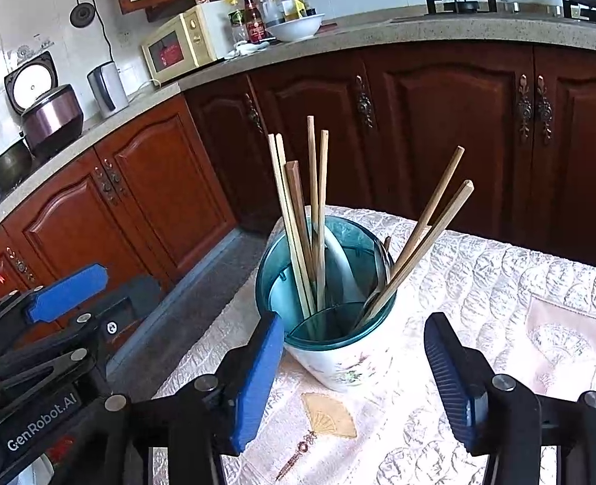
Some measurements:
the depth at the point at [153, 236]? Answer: 119.9cm
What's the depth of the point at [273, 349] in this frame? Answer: 11.1cm
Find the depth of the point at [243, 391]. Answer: 8.2cm
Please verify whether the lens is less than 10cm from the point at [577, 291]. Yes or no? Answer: No
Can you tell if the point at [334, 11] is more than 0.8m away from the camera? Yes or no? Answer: Yes
